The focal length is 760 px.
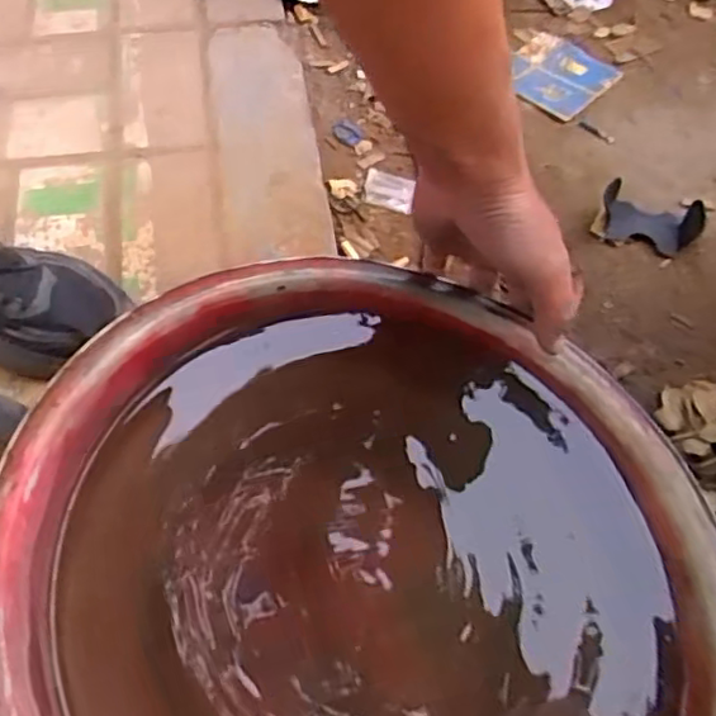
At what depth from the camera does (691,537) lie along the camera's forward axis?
47.8 centimetres

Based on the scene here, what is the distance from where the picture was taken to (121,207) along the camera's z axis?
2.235 ft

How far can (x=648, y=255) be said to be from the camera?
2.481 feet

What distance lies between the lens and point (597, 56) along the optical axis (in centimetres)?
92.2

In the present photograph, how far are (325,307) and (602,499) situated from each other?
0.210 metres

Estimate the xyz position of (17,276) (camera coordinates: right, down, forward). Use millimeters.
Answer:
(-268, -64, 544)

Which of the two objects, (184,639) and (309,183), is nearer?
(184,639)

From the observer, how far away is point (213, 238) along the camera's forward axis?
2.249 ft

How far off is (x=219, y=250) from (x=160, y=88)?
0.746 feet

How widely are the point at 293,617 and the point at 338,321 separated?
0.200m

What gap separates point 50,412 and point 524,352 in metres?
0.305

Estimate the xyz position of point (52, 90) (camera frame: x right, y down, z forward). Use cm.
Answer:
(-33.5, -29.0, 75.7)

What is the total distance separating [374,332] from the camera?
1.744 ft

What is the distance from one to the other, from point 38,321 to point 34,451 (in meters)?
0.199

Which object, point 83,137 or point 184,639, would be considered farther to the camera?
point 83,137

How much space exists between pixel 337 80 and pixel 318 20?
0.104 meters

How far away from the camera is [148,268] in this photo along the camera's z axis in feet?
2.150

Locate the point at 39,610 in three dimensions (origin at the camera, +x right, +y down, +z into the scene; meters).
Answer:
(-0.178, 0.136, 0.395)

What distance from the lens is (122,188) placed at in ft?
2.277

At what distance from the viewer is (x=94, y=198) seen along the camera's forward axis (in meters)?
0.683
